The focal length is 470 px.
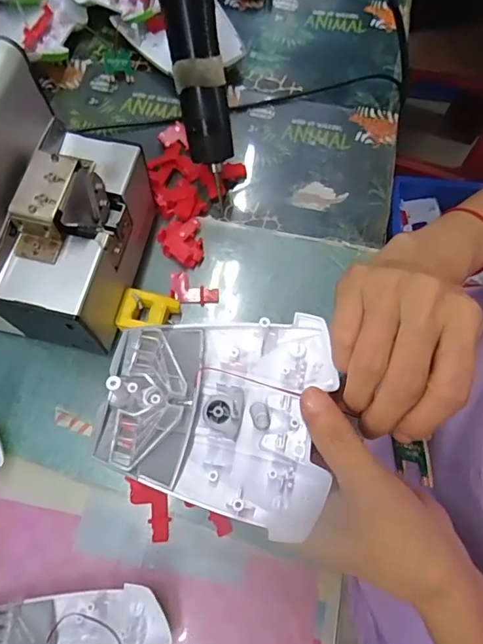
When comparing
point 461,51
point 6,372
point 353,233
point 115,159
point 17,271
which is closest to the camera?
point 17,271

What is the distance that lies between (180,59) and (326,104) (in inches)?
6.20

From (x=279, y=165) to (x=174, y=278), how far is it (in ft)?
0.45

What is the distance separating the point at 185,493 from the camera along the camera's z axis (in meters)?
0.21

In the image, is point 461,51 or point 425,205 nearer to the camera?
point 461,51

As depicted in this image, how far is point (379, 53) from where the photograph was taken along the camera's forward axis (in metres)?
0.44

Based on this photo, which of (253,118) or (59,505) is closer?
(59,505)

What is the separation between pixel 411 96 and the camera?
4.425 feet

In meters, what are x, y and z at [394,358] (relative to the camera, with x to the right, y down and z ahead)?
(0.068, 0.016, 0.210)

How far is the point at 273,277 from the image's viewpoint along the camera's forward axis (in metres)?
0.36

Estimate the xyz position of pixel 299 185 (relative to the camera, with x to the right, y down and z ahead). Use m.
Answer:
(0.048, -0.114, 0.390)

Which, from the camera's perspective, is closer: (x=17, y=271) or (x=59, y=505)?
(x=17, y=271)

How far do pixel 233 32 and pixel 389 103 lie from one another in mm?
154

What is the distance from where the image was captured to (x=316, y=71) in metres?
0.43

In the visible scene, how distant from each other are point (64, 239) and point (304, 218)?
0.19 meters

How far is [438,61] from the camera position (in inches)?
31.86

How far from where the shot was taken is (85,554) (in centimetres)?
29.4

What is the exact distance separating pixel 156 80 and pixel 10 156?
0.21 m

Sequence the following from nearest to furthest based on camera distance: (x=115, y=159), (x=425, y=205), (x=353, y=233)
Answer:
(x=115, y=159) < (x=353, y=233) < (x=425, y=205)

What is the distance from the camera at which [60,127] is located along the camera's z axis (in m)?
0.30

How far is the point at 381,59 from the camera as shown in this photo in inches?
17.14

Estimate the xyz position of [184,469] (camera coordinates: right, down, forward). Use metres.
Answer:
(-0.027, 0.069, 0.221)

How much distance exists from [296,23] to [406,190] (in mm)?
662
